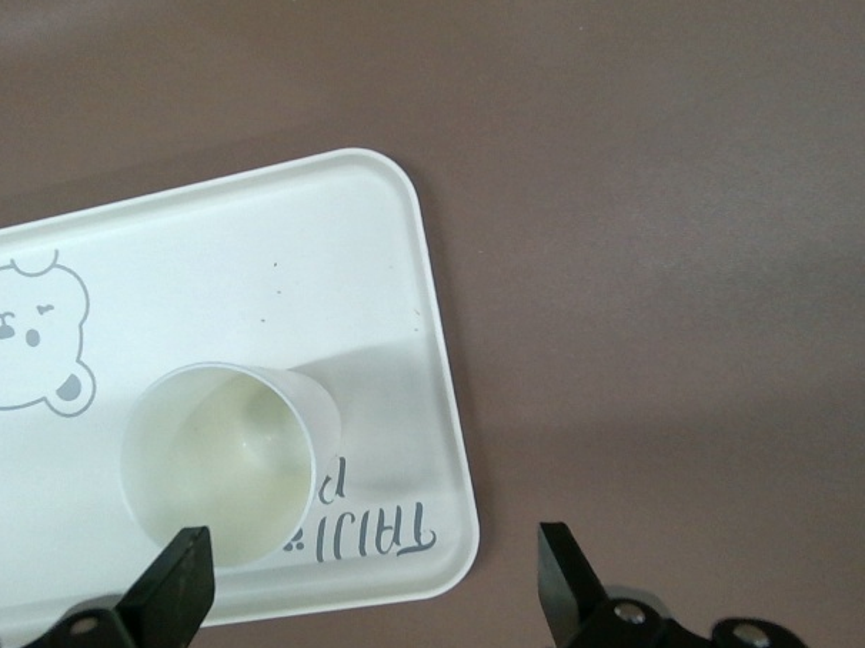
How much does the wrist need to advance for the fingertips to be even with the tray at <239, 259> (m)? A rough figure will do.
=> Approximately 0.13 m
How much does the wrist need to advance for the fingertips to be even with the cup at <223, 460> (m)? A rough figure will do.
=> Approximately 0.12 m
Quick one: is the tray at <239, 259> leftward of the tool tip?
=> Yes
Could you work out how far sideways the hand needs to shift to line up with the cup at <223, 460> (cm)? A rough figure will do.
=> 9 cm to the left
